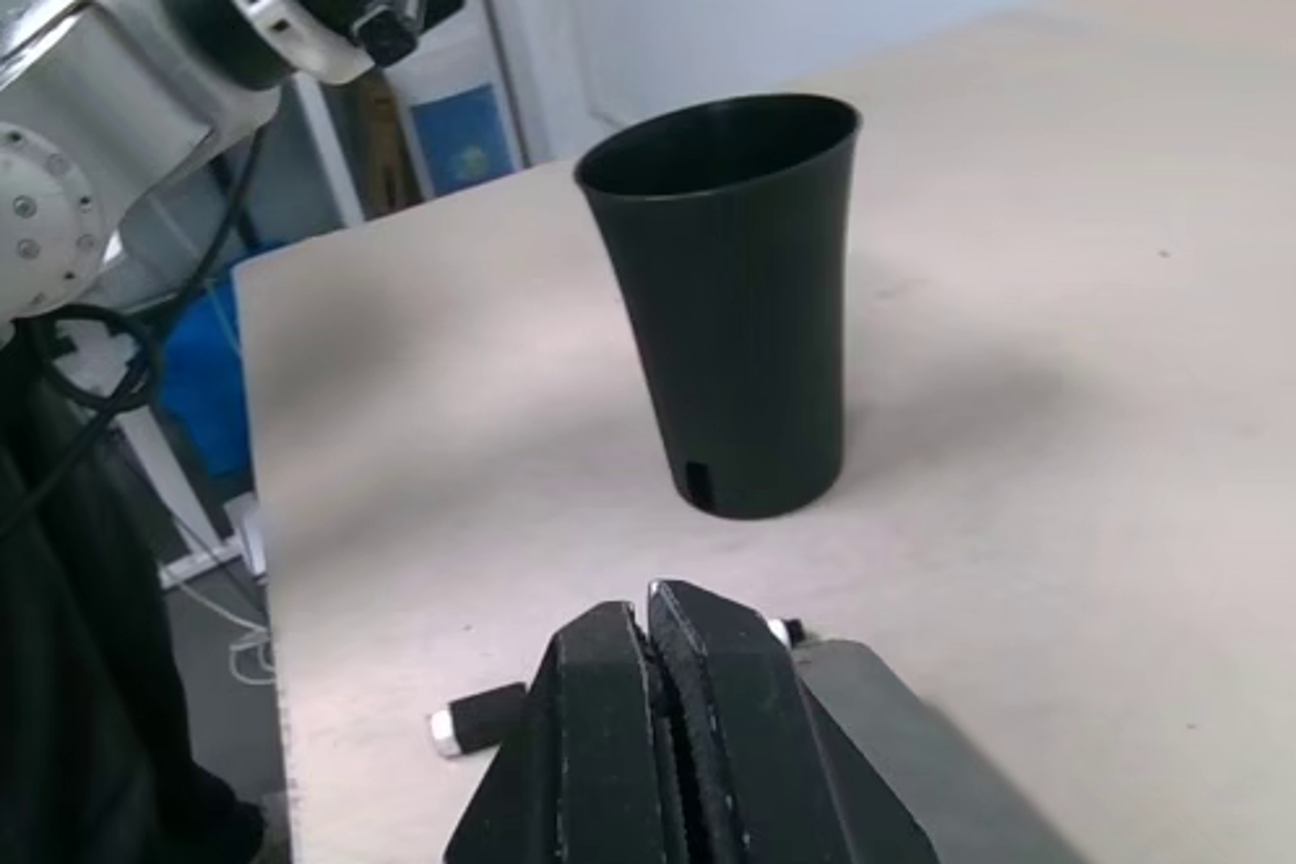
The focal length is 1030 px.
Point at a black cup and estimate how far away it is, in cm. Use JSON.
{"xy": [722, 199], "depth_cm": 27.0}
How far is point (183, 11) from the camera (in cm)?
27.0
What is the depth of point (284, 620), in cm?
36.9
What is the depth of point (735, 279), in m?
0.289
